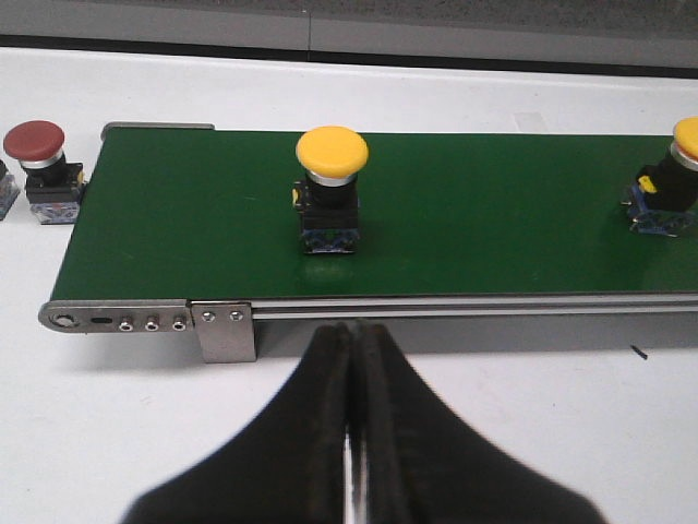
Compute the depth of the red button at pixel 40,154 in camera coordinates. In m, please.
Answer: roughly 0.364 meters
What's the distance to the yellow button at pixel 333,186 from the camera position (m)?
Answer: roughly 0.289 meters
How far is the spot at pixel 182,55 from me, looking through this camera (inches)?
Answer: roughly 22.8 inches
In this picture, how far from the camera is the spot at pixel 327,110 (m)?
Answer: roughly 0.536 meters
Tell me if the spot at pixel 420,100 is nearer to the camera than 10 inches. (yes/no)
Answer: no
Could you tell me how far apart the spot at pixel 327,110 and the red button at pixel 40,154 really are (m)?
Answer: roughly 0.264 meters
